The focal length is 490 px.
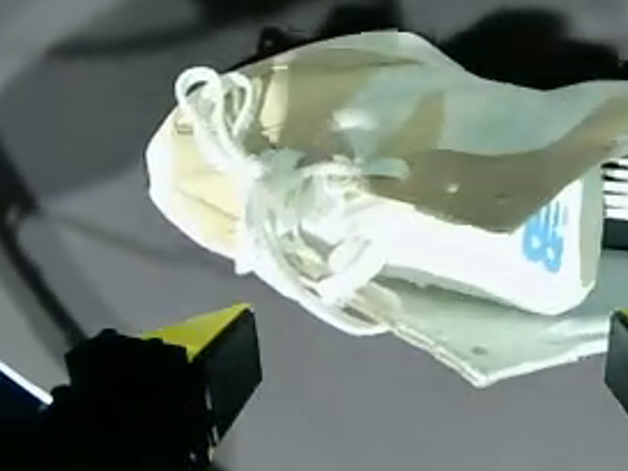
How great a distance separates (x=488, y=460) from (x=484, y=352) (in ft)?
0.703

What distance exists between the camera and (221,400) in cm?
9.8

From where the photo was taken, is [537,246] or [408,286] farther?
[408,286]

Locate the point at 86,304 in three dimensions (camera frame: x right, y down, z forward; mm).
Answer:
(-202, 67, 392)

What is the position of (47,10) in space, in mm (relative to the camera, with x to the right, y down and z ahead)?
(-211, -146, 296)

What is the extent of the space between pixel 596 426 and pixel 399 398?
5.09 inches

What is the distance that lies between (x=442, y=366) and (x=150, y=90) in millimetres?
239

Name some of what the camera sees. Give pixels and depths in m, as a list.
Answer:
- sneaker (475, 201): 0.125 m

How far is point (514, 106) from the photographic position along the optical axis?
14.3 cm

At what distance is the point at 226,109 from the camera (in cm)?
17.7

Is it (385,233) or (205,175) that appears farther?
(205,175)

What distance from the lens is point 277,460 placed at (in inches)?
14.92

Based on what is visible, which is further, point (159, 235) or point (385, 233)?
point (159, 235)

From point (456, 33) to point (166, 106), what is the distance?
17.4 cm

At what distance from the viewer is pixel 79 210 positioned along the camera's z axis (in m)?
0.348

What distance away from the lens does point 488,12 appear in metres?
0.192

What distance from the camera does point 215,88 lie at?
176 millimetres

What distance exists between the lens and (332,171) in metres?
0.150
